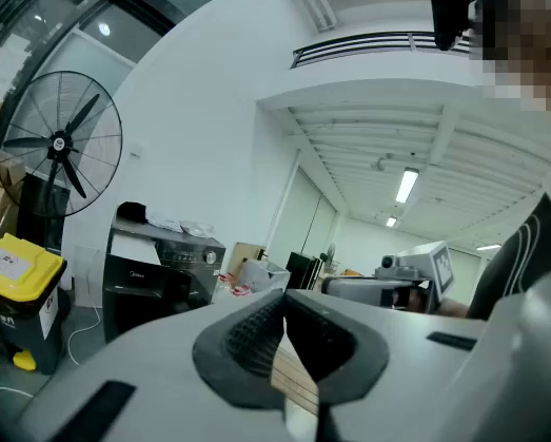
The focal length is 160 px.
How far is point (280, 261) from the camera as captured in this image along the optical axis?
9.953 feet

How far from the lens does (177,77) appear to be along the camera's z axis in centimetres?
96.5

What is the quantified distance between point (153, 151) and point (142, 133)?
171 millimetres

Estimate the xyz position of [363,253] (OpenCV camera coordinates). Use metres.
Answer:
(2.749, 1.055, 4.532)

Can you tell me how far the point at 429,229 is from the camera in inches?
135.17

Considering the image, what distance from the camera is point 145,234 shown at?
58.5 cm

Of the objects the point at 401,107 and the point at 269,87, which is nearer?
the point at 401,107

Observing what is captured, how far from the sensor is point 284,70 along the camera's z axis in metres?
1.840

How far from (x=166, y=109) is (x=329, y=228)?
4742 millimetres

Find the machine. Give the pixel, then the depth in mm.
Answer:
(152, 279), 453 mm

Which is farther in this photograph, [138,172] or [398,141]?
[398,141]

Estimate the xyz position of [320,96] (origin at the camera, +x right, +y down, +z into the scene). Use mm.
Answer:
(461, -1287, 1330)

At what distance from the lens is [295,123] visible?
2183mm

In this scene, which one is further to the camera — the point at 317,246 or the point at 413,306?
the point at 317,246

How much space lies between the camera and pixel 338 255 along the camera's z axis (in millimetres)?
4812

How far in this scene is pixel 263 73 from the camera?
1.600 m

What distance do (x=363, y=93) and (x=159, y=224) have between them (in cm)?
189.1

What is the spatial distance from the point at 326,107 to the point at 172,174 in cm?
193.1
